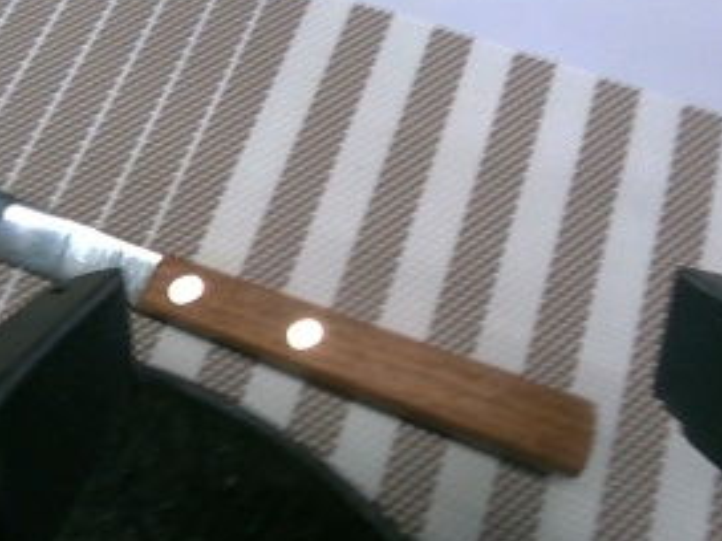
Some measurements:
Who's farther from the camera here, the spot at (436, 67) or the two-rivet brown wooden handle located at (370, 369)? spot at (436, 67)
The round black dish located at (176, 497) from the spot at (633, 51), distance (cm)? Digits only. 15.4
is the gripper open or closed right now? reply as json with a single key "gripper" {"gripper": "open"}
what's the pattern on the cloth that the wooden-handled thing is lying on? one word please striped
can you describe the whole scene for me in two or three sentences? a knife with a brown wooden handle and two shiny rivets lies on a brown and white striped woven mat. part of a round black textured dish shows at the bottom left, and there's a plain pale surface past the mat at the top right. dark gripper fingers poke in from the left and right edges.
